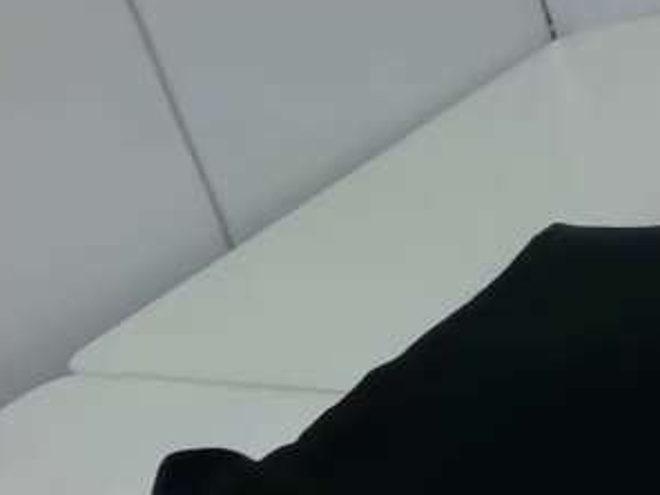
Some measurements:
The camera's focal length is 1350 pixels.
For the spot at [507, 16] versus the spot at [7, 134], the deeper object is the spot at [507, 16].
Along the camera's viewing axis, the spot at [279, 217] is 1.052m out.
From the lens, the spot at [587, 335] is about 0.616m away.
